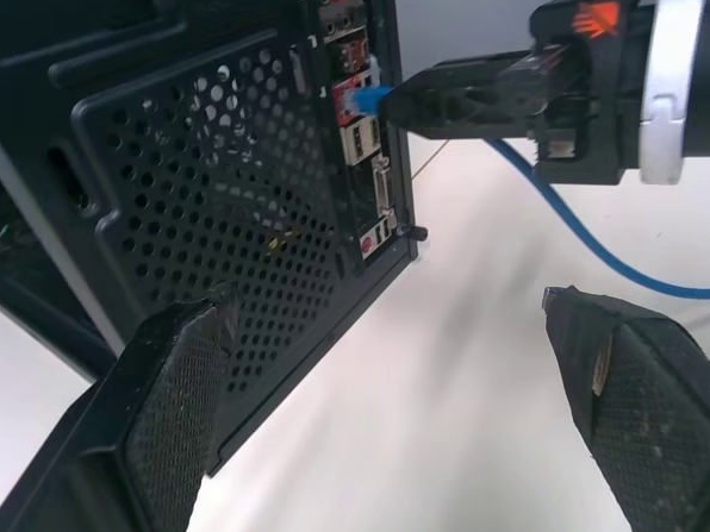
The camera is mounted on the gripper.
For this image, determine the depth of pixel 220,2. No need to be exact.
0.15 m

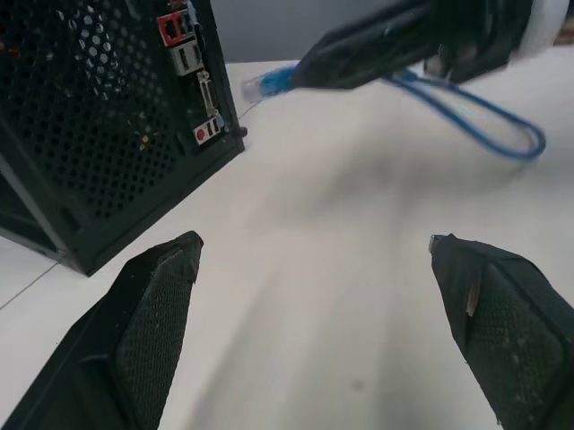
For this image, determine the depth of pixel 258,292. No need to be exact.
0.20 m

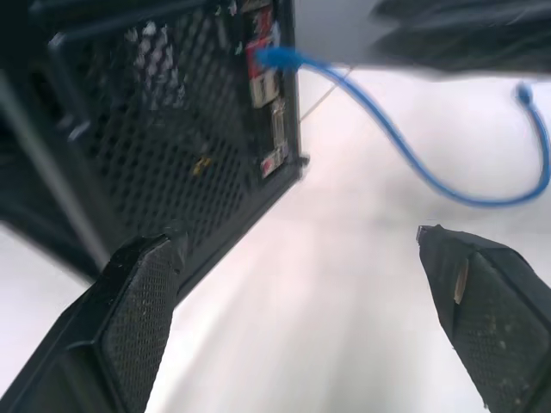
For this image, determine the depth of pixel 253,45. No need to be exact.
0.21 m

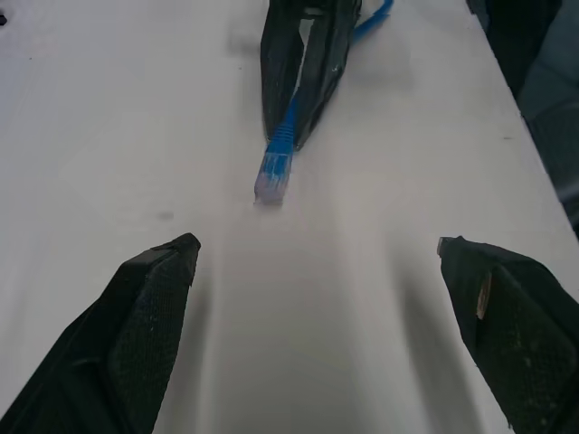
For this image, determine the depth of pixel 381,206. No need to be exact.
0.15 m

